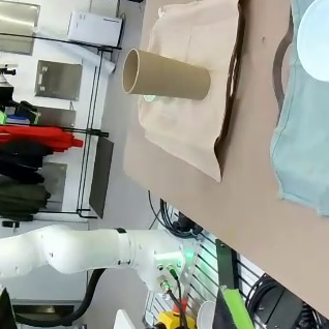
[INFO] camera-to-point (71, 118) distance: 4.24m.
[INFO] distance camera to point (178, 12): 0.86m.
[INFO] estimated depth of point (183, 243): 1.03m.
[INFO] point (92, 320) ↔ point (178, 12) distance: 4.02m.
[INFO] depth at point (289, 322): 0.65m.
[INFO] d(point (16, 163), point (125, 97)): 1.37m.
